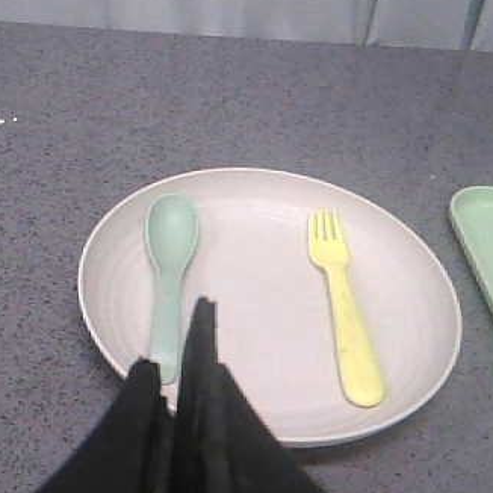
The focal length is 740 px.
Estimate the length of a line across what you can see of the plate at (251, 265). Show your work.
True size ~ 22.1 cm
Edge pixels: (97, 226), (448, 372)
Size in the image = sqrt((448 - 97)**2 + (372 - 226)**2) = 380 px
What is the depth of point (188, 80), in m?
0.674
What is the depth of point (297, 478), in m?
0.085
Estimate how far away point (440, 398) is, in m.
0.422
